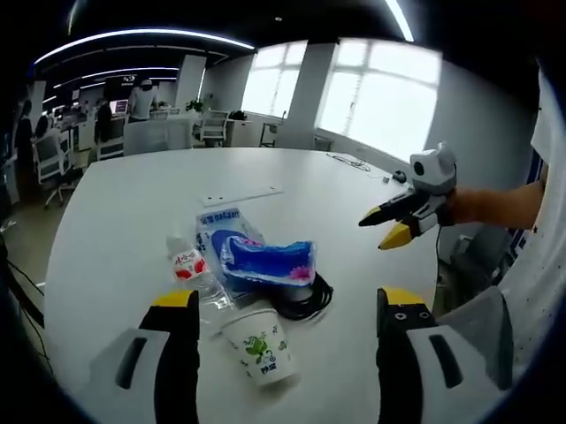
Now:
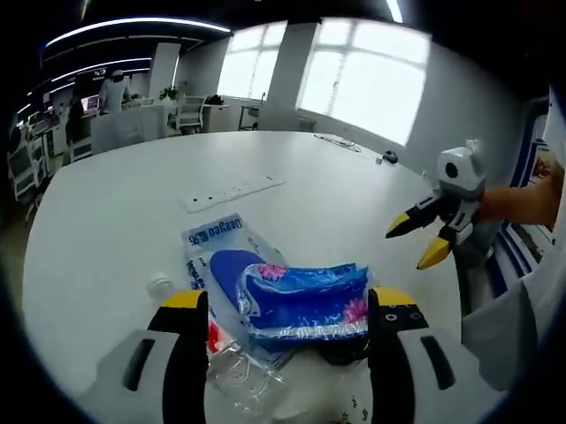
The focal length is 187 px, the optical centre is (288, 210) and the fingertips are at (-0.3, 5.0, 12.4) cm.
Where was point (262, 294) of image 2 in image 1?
[237, 251]
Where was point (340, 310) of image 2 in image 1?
[288, 270]
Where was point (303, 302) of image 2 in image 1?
[264, 261]
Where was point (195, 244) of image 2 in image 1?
[204, 223]
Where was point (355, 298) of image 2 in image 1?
[303, 265]
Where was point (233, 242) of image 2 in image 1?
[231, 226]
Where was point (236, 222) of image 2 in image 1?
[235, 213]
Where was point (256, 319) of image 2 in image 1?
[230, 264]
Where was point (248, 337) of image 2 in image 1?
[226, 279]
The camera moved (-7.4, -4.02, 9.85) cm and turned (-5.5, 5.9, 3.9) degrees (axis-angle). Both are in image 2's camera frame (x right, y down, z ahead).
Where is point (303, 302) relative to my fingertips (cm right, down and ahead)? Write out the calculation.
Same point in image 1: (264, 261)
Lens distortion: too large to triangulate
Depth ≈ 16.8 cm
Right of the camera ≈ 1.5 cm
Down from the camera ≈ 9.2 cm
From the fingertips = (right, down, depth) - fingertips = (1.5, 9.2, 16.8) - (-0.3, 5.0, 12.4) = (1.8, 4.2, 4.4) cm
Between the fingers? no
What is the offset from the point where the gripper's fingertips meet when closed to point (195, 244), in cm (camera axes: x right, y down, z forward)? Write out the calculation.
Same point in image 1: (204, 223)
Lens distortion: small
Without the rotation = (204, 223) rotated by (5.5, -5.9, -3.9) degrees = (181, 212)
Disparity in y = 212 - 244 = -32 px
Pixels from centre = 212 - 210 = 2 px
Depth = (focal length · move down - pixels from centre · move ahead) / disparity = (187 · (-4.02) - 2 · 9.85) / (-32) = (-751.74 - 19.7) / (-32) = -771.44 / (-32) = 24.1 cm
Right of the camera ≈ -13.2 cm
Down from the camera ≈ 4.9 cm
From the fingertips = (right, down, depth) - fingertips = (-13.2, 4.9, 24.1) - (-0.3, 5.0, 12.4) = (-12.9, -0.1, 11.7) cm
Between the fingers? no
